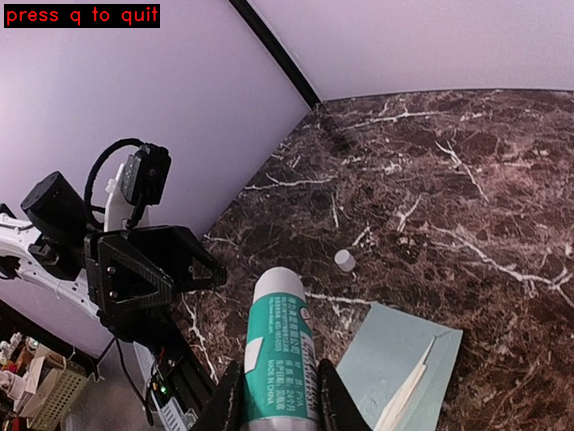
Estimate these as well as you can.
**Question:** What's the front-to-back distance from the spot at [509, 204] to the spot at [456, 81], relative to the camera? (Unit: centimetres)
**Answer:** 21.9 centimetres.

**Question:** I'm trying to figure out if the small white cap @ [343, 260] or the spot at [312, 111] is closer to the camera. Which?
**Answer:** The small white cap @ [343, 260].

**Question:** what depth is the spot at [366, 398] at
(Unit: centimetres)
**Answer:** 28.6 centimetres.

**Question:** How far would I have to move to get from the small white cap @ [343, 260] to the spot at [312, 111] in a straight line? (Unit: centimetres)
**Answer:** 57.6 centimetres.

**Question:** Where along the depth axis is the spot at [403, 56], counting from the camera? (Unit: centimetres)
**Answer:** 58.5 centimetres.

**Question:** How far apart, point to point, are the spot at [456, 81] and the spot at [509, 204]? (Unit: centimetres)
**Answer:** 36.0 centimetres.

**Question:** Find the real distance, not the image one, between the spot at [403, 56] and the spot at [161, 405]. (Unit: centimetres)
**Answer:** 85.7 centimetres.

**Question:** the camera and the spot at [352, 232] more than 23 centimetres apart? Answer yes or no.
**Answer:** Yes.

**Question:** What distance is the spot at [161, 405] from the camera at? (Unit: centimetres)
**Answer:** 44.9 centimetres.

